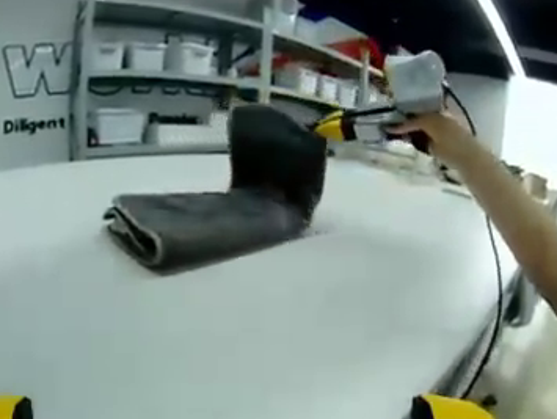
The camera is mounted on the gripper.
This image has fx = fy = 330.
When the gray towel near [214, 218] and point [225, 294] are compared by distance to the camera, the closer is point [225, 294].
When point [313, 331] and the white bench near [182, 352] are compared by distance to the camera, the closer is the white bench near [182, 352].
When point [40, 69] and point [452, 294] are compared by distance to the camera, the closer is point [452, 294].
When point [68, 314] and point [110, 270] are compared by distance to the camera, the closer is point [68, 314].
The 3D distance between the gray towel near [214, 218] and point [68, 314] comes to 177 millimetres.
